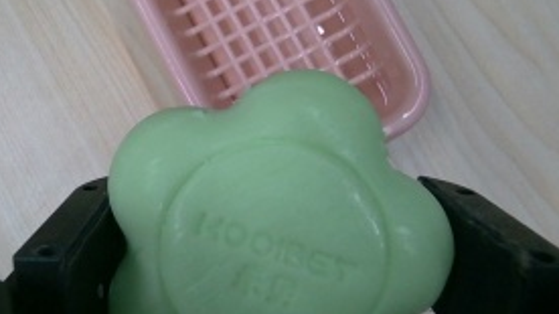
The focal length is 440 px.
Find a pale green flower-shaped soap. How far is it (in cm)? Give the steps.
Location: (290, 256)
Edges: (128, 242), (450, 242)
Span in the image = 450 - 128 = 322 px
Actual span ≈ 5.5 cm
Distance from the camera = focal length × actual span / span in the image = 440 × 5.5 / 322 = 7.5 cm
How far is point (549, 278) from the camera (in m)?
0.06
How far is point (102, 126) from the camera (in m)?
0.19
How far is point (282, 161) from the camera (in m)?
0.07
